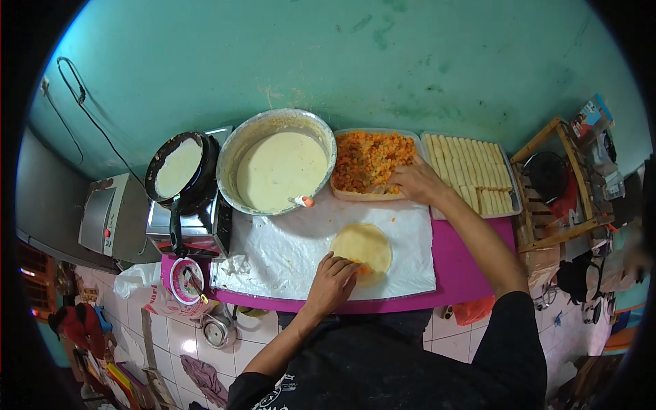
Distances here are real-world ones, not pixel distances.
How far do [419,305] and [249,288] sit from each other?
454 millimetres

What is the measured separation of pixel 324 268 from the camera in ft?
1.419

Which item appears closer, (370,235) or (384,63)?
(384,63)

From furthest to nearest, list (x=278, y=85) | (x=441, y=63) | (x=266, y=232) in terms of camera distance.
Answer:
1. (x=266, y=232)
2. (x=278, y=85)
3. (x=441, y=63)

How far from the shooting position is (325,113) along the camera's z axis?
0.564 metres

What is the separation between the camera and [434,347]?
3.243ft

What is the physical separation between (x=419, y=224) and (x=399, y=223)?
0.060 m

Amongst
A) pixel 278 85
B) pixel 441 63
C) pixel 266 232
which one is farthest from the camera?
pixel 266 232

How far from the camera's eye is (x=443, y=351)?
3.237 ft

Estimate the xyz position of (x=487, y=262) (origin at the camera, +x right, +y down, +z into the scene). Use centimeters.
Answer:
(26.0, 9.5, 28.8)

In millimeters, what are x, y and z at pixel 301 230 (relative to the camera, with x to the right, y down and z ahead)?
(-95, 62, 553)

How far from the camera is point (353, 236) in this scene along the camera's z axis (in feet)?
1.795

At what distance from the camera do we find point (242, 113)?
541mm

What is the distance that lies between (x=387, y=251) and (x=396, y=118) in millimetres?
384

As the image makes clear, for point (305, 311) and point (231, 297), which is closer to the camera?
point (305, 311)

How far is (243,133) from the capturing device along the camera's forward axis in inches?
21.05

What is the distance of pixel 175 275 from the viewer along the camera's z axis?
475 mm

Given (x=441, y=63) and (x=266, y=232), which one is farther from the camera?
(x=266, y=232)

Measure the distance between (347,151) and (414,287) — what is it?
0.412 metres

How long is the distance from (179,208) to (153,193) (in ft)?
0.553

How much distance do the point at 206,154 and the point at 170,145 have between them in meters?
0.176

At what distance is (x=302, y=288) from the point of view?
19.69 inches

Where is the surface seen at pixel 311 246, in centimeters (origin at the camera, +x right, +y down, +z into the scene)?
(-6.5, 10.1, 53.6)
